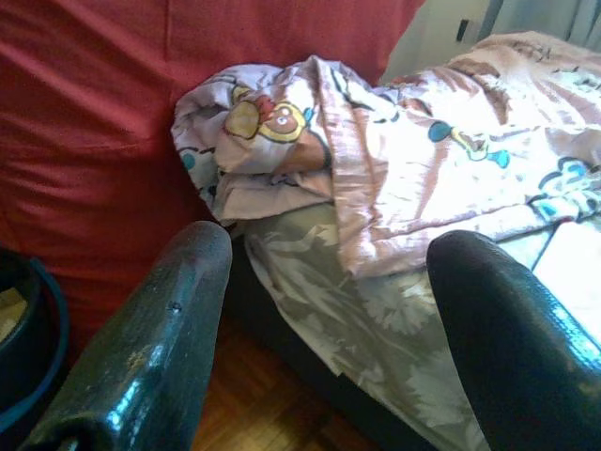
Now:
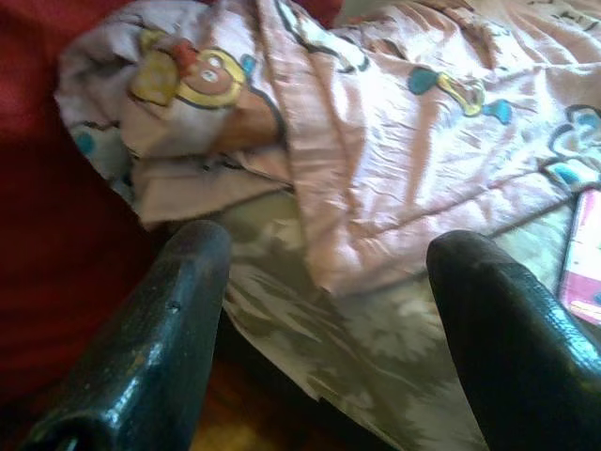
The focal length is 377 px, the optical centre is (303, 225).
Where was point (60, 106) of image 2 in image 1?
[173, 136]
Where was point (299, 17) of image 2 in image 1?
[347, 82]
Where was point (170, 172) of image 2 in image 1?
[247, 185]
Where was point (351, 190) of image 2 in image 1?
[375, 205]
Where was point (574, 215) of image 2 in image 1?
[551, 238]
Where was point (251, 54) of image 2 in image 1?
[311, 107]
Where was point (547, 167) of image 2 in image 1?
[532, 202]
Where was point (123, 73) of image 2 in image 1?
[219, 116]
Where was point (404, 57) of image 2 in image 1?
[429, 113]
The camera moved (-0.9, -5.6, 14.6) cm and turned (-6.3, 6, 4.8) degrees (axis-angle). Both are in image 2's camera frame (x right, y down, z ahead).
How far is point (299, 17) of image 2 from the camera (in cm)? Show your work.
Match in image 1: (347, 82)
Lens distortion: small
With the camera's turn undone = (347, 82) rotated by (6.3, -6, -4.8) degrees = (294, 32)
Shift in y = 32 - 17 = 15 px
Pixels from centre = 32 - 225 = -193 px
Depth = (focal length * move down - pixels from centre * move ahead) / shift = (377 * (-5.6) - (-193) * 14.6) / 15 = (-2111.2 - (-2817.8)) / 15 = 706.6 / 15 = 47.1 cm
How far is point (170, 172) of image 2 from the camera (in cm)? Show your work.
Match in image 1: (247, 185)
Lens distortion: small
With the camera's turn undone = (247, 185) rotated by (6.3, -6, -4.8) degrees = (199, 148)
Shift in x = 199 - 170 = 29 px
Pixels from centre = 199 - 303 = -104 px
Depth = (focal length * move right - pixels from centre * move ahead) / shift = (377 * (-0.9) - (-104) * 14.6) / 29 = (-339.3 - (-1518.4)) / 29 = 1179.1 / 29 = 40.7 cm
